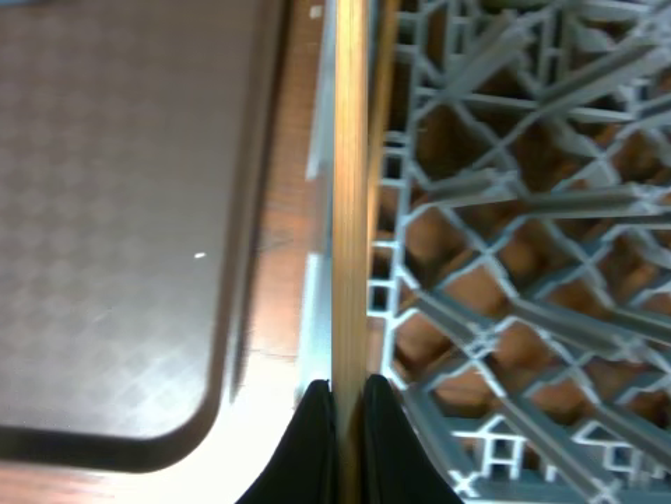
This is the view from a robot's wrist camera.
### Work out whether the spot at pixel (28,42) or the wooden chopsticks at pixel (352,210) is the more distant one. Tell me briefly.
The spot at pixel (28,42) is further away.

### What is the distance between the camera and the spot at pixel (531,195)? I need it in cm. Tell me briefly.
About 22.7 cm.

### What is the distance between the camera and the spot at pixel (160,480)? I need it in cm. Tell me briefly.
23.5 cm from the camera.

